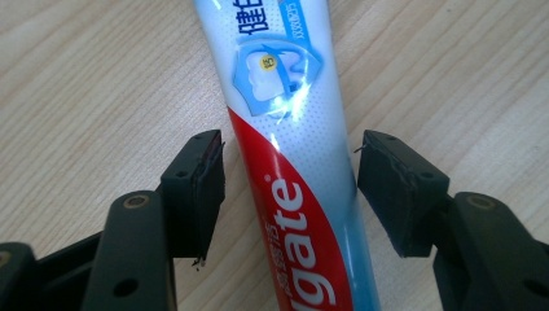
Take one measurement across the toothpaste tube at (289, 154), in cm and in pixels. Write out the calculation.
Physical span ~ 3.7 cm
Edges: (244, 162), (347, 145)
Span in pixels = sqrt((347 - 244)**2 + (162 - 145)**2) = 104 px
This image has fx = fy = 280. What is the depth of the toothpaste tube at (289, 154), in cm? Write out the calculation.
Distance from the camera = focal length * physical span / span in pixels = 280 * 3.7 / 104 = 10.0 cm
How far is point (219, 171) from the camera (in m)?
0.10
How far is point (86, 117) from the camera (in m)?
0.12
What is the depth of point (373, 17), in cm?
12.0
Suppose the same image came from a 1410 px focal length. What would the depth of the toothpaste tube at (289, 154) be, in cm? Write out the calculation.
Distance from the camera = focal length * physical span / span in pixels = 1410 * 3.7 / 104 = 50.2 cm
